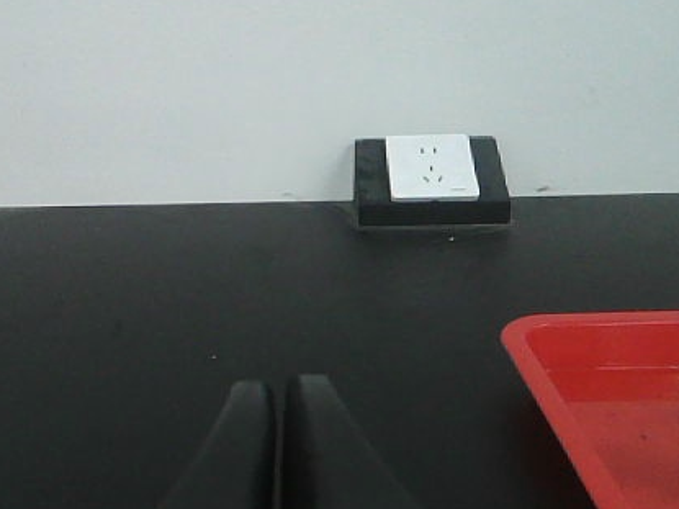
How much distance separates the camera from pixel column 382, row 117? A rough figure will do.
Depth: 0.85 m.
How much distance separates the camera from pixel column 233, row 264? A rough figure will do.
Depth: 0.70 m.
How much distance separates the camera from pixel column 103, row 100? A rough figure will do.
Depth: 0.82 m.
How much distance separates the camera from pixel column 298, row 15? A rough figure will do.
Depth: 0.80 m.
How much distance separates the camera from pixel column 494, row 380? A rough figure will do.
Depth: 0.51 m.
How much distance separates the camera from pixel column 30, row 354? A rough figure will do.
Depth: 0.55 m.
